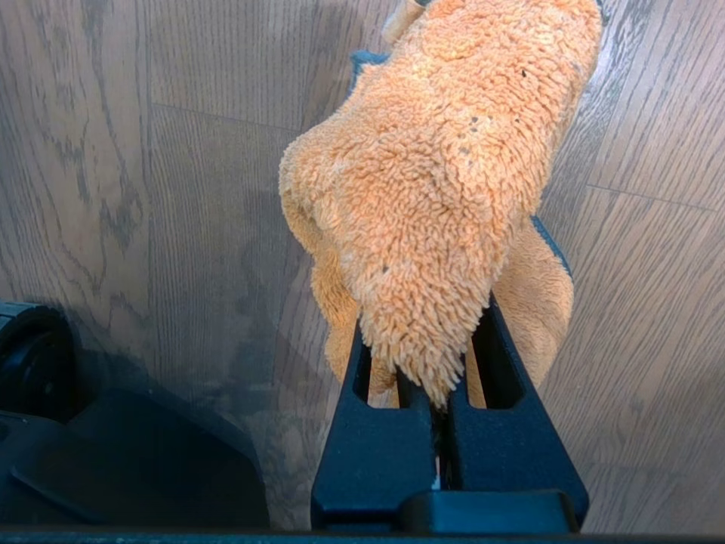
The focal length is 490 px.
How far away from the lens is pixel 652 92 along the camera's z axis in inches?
15.63

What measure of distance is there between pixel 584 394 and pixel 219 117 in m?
0.472

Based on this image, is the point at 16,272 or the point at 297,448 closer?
the point at 16,272

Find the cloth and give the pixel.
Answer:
[441, 174]

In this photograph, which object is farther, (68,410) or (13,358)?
(68,410)

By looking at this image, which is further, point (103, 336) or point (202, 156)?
point (103, 336)

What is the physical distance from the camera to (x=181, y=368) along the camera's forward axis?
532 mm

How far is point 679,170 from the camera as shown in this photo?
1.387 ft

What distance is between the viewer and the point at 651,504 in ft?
1.858

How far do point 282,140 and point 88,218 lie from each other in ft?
0.667

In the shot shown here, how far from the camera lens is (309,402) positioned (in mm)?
543

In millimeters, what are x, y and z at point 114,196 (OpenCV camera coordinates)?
(-231, -70, 454)

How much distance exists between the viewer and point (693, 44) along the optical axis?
0.381 metres

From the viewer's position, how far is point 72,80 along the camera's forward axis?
41.2cm

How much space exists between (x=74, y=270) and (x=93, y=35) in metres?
0.222

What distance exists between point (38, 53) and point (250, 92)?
17.4 centimetres

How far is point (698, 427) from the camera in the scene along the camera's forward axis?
1.699 ft

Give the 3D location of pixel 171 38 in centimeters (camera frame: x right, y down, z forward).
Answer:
(-15.6, -19.0, 39.5)
